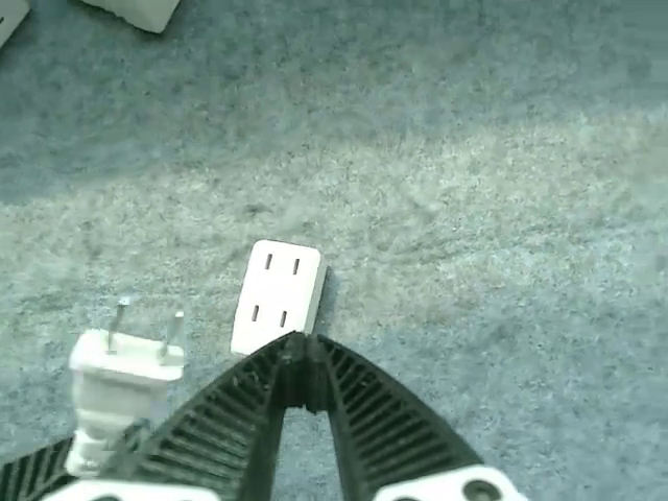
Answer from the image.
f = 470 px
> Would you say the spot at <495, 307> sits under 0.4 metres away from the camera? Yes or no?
yes
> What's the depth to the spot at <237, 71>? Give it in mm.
237 millimetres or so.
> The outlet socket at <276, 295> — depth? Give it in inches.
I'd estimate 7.6 inches.
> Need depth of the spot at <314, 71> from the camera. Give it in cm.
The camera is 23.7 centimetres from the spot at <314, 71>.
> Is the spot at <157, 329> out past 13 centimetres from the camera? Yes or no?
yes
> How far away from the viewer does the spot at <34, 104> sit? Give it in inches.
Maybe 9.2 inches.
